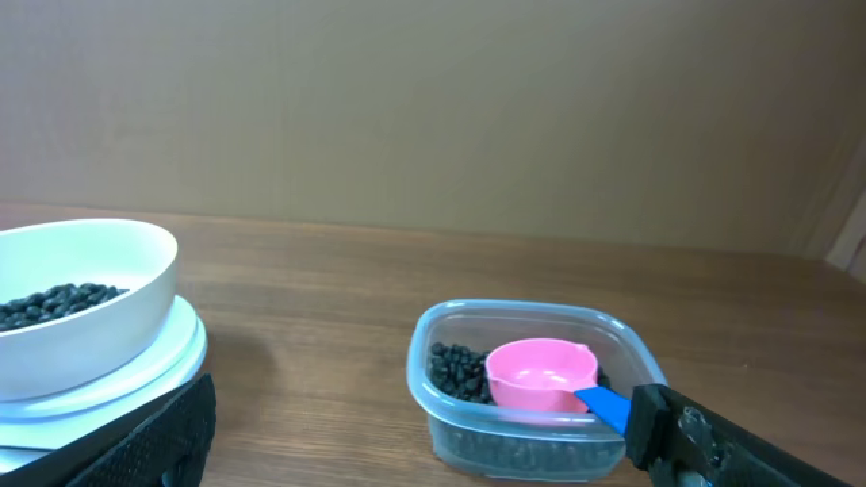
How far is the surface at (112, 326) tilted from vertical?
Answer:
Roughly 13°
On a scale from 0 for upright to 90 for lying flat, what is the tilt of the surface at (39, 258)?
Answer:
Roughly 14°
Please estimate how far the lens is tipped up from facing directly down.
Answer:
Roughly 64°
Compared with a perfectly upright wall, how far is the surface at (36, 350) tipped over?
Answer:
Roughly 13°
